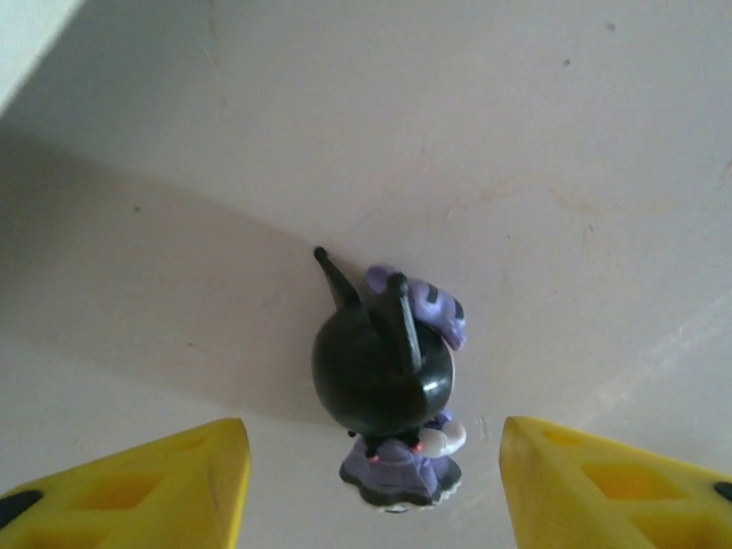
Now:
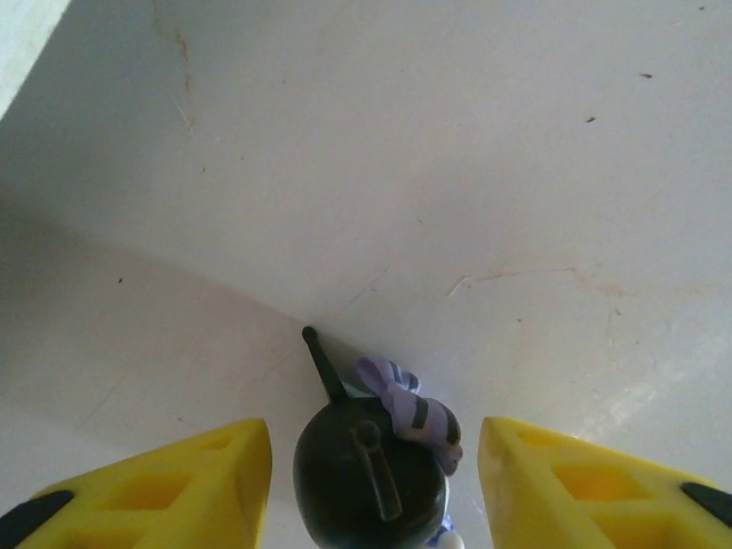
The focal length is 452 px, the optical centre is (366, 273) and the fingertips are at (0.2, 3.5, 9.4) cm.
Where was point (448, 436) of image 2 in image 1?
[456, 314]
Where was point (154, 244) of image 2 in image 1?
[172, 173]
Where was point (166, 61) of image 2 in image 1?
[193, 4]
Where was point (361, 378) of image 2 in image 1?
[371, 286]
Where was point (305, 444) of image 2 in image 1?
[322, 339]
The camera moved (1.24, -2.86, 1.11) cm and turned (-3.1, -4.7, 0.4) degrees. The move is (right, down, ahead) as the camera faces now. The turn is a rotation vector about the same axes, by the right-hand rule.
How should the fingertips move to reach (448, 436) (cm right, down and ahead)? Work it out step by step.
Same point in image 1: (456, 314)
Lens distortion: small
Without the rotation = (456, 314) rotated by (3.1, 4.7, -0.4) degrees = (495, 289)
Shift in y = 289 − 436 = -147 px
Pixels from centre = 289 − 273 = 16 px
Depth = (focal length × move down − pixels from centre × move ahead) / shift = (452 × (-2.86) − 16 × 1.11) / (-147) = (-1292.72 − 17.76) / (-147) = -1310.48 / (-147) = 8.9 cm
Right of the camera = (x − centre x) × depth / focal length = (448 − 366) × 8.9 / 452 = 1.6 cm
Down from the camera = (y − centre y) × depth / focal length = (436 − 273) × 8.9 / 452 = 3.2 cm
Offset = (right, down, depth) − fingertips = (1.6, 3.2, 8.9) − (0.2, 3.5, 9.4) = (1.4, -0.3, -0.5) cm
Is that point where the fingertips would close? yes
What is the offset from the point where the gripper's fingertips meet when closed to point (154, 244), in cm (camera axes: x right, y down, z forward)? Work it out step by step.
Same point in image 1: (172, 173)
Lens distortion: small
Without the rotation = (172, 173) rotated by (3.1, 4.7, -0.4) degrees = (212, 152)
Shift in y = 152 − 244 = -92 px
Pixels from centre = 152 − 273 = -121 px
Depth = (focal length × move down − pixels from centre × move ahead) / shift = (452 × (-2.86) − (-121) × 1.11) / (-92) = (-1292.72 − (-134.31)) / (-92) = -1158.41 / (-92) = 12.6 cm
Right of the camera = (x − centre x) × depth / focal length = (154 − 366) × 12.6 / 452 = -5.9 cm
Down from the camera = (y − centre y) × depth / focal length = (244 − 273) × 12.6 / 452 = -0.8 cm
Offset = (right, down, depth) − fingertips = (-5.9, -0.8, 12.6) − (0.2, 3.5, 9.4) = (-6.1, -4.3, 3.2) cm
Is that point where the fingertips would close? no
